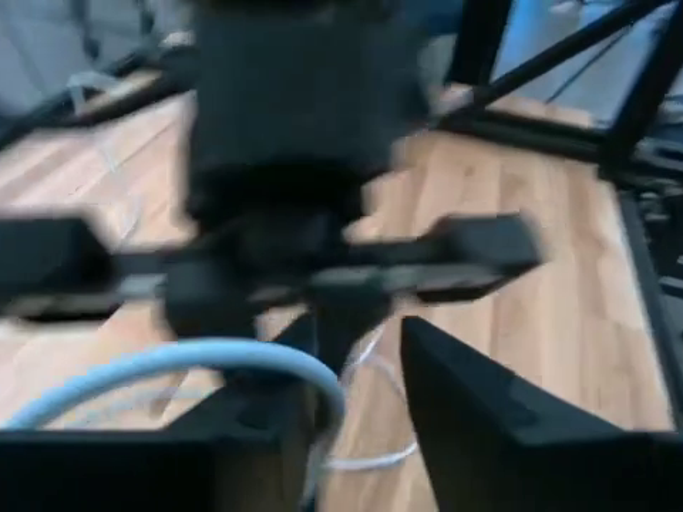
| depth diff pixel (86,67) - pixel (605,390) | 196.4 cm. |
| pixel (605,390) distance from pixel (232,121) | 38.2 cm. |
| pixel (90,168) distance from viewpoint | 52.1 cm. |
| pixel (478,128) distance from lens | 64.5 cm. |
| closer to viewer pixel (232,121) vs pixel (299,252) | Pixel (232,121). |
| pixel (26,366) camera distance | 33.1 cm. |
